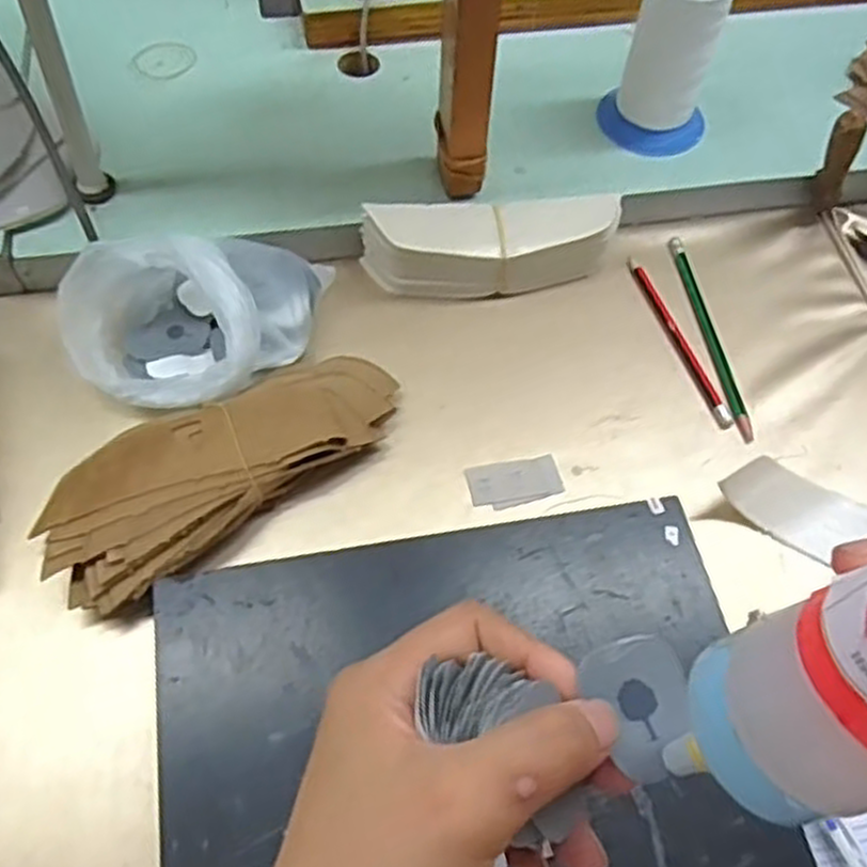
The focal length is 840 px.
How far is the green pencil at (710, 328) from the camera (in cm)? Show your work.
Edges: (672, 237), (750, 443)
True size across the line of sight ~ 15.2 cm
Size in pixels = sqrt((750 - 672)**2 + (443 - 237)**2) = 220 px
Depth = focal length * true size / size in pixels = 840 * 15.2 / 220 = 58.0 cm
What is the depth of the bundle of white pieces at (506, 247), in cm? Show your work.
Edges: (362, 254), (608, 244)
True size across the line of sight ~ 17.0 cm
Size in pixels = sqrt((608 - 362)**2 + (254 - 244)**2) = 246 px
Depth = focal length * true size / size in pixels = 840 * 17.0 / 246 = 58.0 cm
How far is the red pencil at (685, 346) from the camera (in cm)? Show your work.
Edges: (632, 260), (729, 428)
True size across the line of sight ~ 13.4 cm
Size in pixels = sqrt((729 - 632)**2 + (428 - 260)**2) = 194 px
Depth = focal length * true size / size in pixels = 840 * 13.4 / 194 = 58.0 cm
